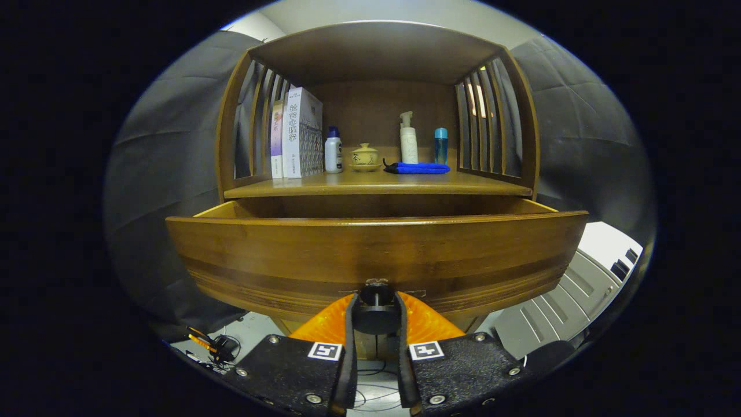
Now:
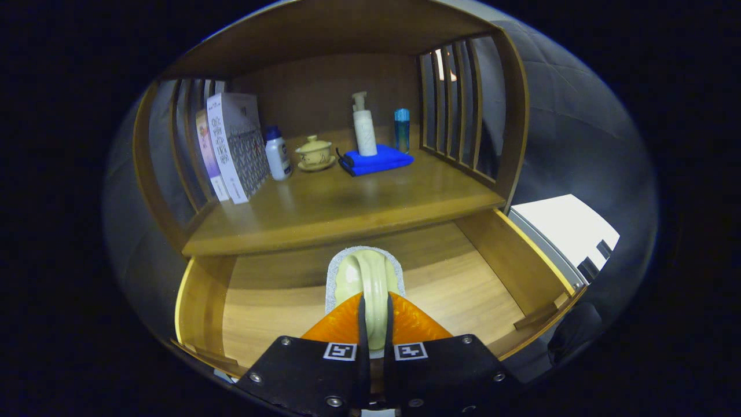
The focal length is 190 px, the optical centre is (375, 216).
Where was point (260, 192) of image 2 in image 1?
[312, 176]
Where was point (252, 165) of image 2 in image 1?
[311, 154]
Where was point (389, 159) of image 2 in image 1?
[429, 166]
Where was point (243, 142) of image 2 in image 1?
[309, 132]
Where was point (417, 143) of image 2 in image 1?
[455, 164]
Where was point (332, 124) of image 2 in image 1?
[382, 140]
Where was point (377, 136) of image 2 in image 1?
[419, 153]
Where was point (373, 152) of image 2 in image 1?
[415, 162]
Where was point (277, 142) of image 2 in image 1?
[335, 140]
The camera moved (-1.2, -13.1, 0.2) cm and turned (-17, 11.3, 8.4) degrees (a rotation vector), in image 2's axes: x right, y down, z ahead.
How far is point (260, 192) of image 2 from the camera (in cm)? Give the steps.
Same point in image 1: (312, 176)
Lens distortion: too large to triangulate
Estimated depth ≈ 32.1 cm
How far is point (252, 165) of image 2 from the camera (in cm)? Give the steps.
Same point in image 1: (311, 154)
Lens distortion: too large to triangulate
Estimated depth ≈ 31.1 cm
